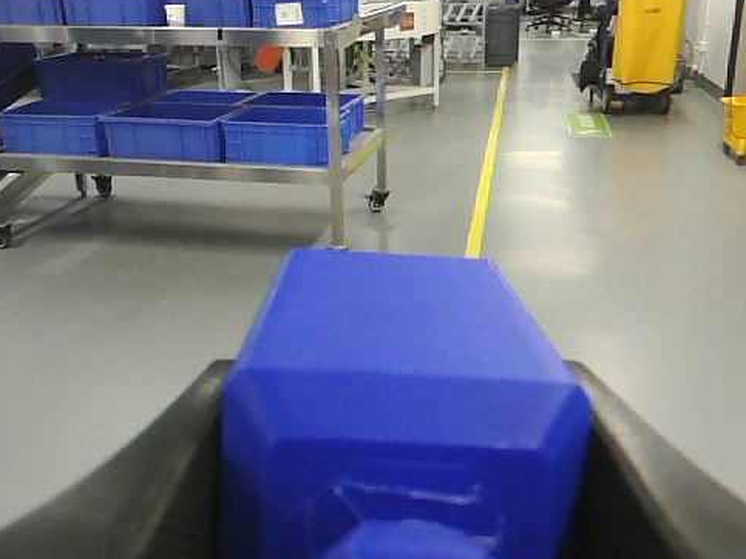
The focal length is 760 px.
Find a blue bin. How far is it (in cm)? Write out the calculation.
Pixel: (403, 465)
Endpoints: (222, 434), (587, 443)
Apparent size = sqrt((587 - 222)^2 + (443 - 434)^2) = 365 px
Actual size: about 4.5 cm
Distance from the camera = focal length * actual size / apparent size = 760 * 4.5 / 365 = 9.4 cm
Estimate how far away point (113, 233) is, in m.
3.176
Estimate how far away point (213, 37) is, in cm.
261.0
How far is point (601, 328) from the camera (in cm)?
239.1
